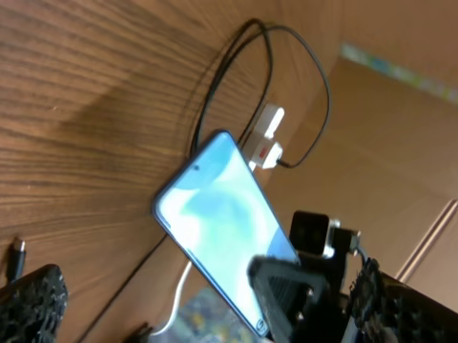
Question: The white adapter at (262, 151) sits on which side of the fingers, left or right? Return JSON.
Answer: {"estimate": "right"}

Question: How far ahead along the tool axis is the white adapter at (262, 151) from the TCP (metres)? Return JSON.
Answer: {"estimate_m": 0.411}

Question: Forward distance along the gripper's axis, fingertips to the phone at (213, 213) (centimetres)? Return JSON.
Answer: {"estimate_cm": 9.4}

